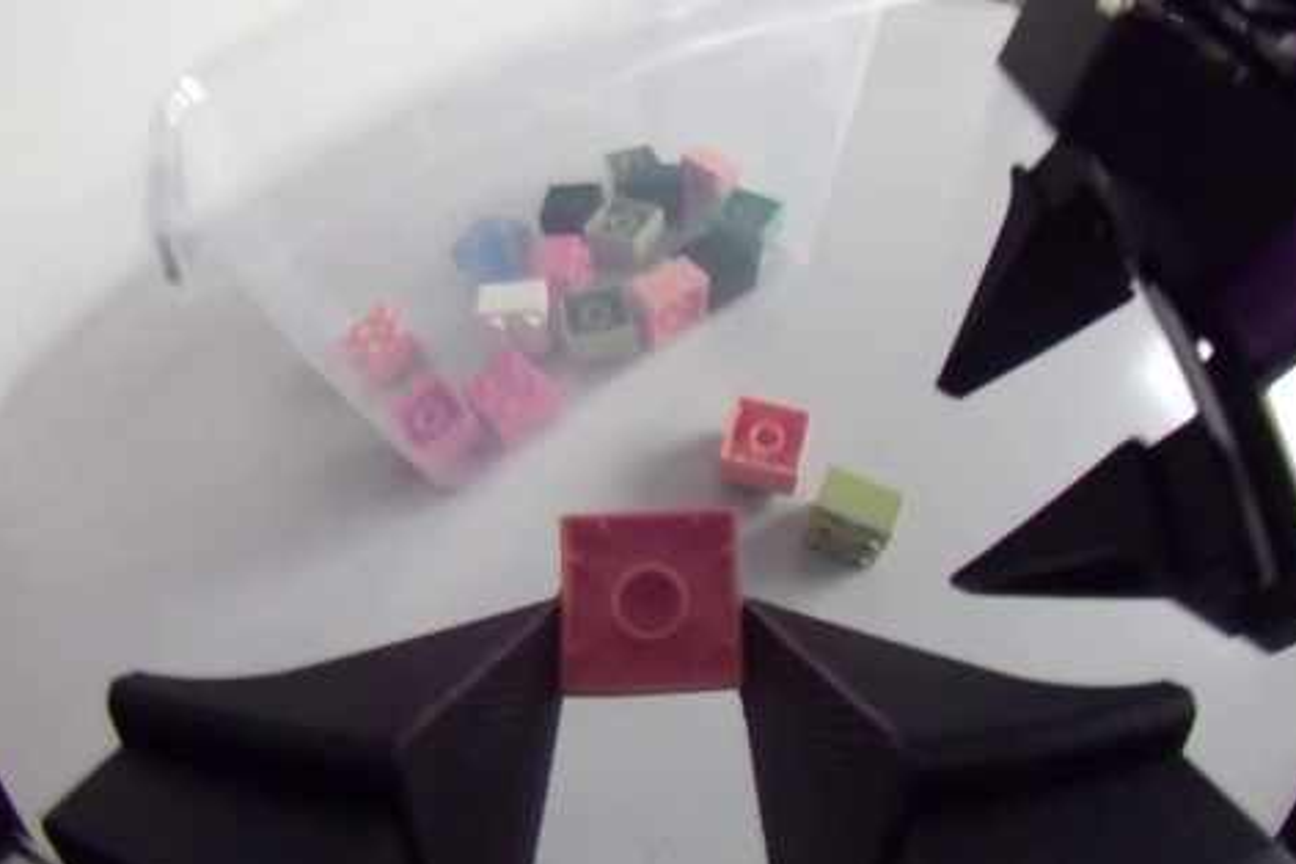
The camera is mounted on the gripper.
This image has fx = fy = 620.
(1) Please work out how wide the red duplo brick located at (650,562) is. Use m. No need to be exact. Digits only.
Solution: 0.03
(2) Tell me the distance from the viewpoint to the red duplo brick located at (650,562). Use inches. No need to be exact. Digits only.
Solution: 4
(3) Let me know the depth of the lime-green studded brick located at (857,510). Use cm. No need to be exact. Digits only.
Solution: 22
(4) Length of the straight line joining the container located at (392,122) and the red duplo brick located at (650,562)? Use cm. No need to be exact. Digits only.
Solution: 11
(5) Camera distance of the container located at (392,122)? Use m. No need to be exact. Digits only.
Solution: 0.12
